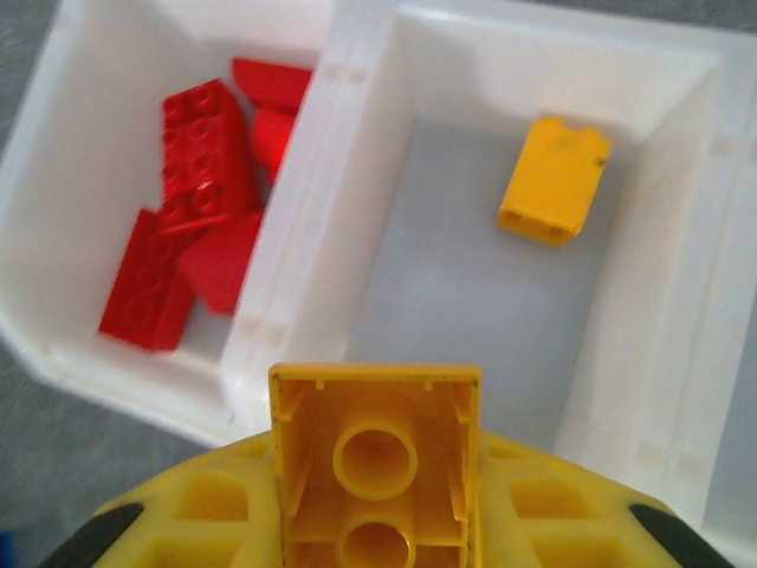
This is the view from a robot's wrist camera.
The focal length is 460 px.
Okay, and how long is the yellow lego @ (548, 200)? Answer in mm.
47
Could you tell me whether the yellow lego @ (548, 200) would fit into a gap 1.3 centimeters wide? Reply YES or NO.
NO.
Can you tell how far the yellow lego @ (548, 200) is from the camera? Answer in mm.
178
